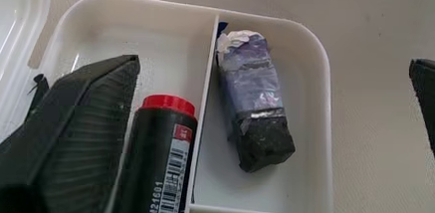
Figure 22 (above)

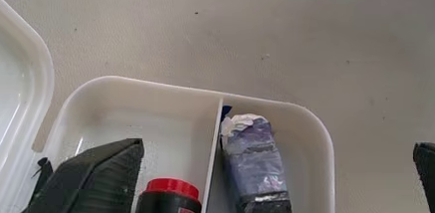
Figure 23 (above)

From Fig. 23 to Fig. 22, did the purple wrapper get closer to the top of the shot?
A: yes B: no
A
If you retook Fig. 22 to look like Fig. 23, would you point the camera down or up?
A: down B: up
B
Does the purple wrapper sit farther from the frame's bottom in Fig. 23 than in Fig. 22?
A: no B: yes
A
